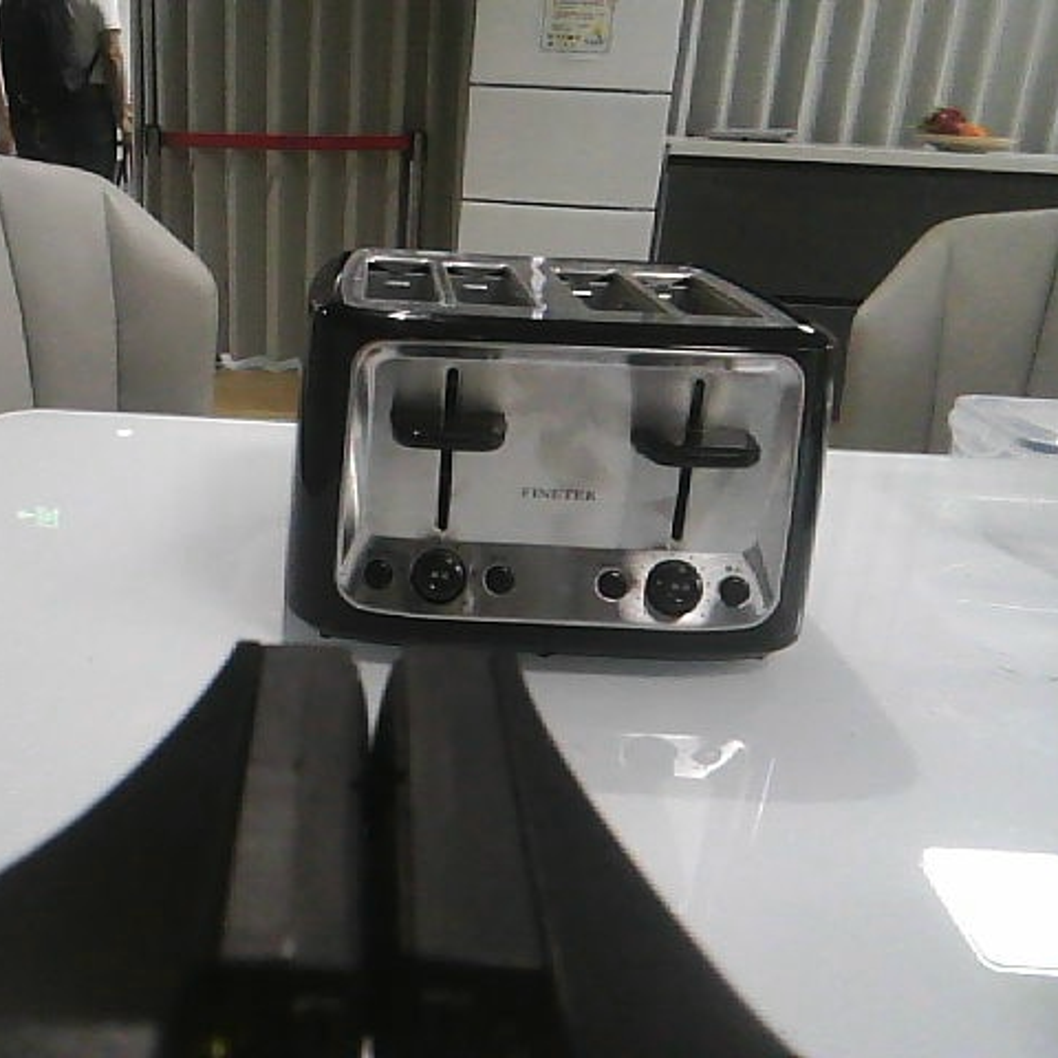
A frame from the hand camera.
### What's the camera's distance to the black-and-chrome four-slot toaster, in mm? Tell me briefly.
Roughly 513 mm.

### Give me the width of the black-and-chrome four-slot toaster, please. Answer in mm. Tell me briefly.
Looks like 250 mm.

